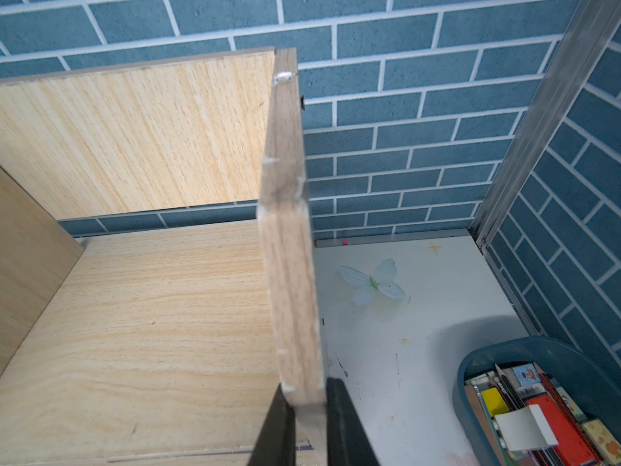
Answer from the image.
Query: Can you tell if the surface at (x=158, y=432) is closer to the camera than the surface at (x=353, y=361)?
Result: Yes.
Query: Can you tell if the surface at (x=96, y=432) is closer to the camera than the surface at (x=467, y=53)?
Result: Yes.
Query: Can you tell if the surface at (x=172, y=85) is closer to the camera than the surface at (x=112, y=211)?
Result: Yes.
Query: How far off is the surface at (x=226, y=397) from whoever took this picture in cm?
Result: 14.1
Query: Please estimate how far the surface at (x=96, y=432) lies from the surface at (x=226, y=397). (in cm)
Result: 6.9
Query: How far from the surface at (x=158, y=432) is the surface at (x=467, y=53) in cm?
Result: 48.2
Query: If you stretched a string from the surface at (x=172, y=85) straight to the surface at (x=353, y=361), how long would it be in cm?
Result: 38.4
